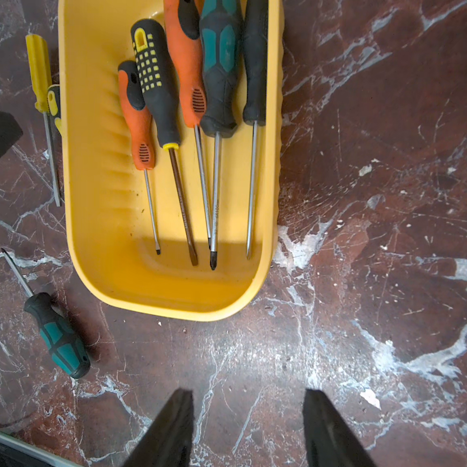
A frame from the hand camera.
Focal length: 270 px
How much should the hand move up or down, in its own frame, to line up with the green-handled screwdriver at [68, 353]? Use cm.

13.4 cm down

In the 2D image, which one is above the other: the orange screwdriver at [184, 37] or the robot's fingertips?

the orange screwdriver at [184, 37]

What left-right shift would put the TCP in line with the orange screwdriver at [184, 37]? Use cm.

4.8 cm to the left

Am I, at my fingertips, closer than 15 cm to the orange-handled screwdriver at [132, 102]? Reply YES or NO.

NO

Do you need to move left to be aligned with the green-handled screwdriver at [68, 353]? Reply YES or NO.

YES

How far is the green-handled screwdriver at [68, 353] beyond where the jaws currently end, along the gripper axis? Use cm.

about 14.4 cm

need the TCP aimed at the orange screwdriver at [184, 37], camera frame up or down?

up

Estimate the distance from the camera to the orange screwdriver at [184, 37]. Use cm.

about 20.4 cm

